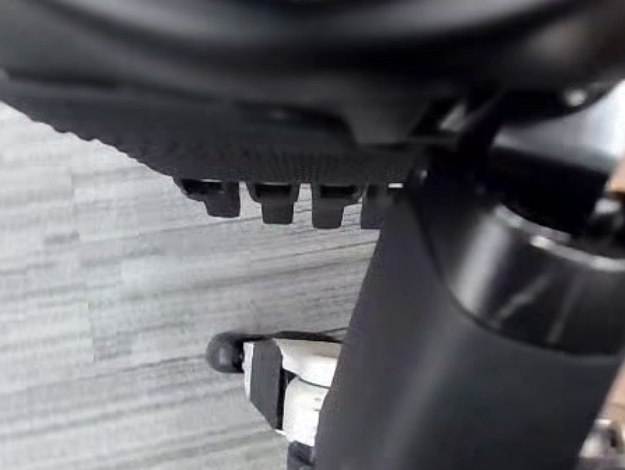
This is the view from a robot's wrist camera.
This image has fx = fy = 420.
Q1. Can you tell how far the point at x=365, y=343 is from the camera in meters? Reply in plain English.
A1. The point at x=365, y=343 is at a depth of 0.070 m.

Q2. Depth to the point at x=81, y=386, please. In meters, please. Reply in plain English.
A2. In this image, the depth of the point at x=81, y=386 is roughly 0.571 m.

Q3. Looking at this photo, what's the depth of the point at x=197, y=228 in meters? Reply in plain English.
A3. The image puts the point at x=197, y=228 at a depth of 0.632 m.

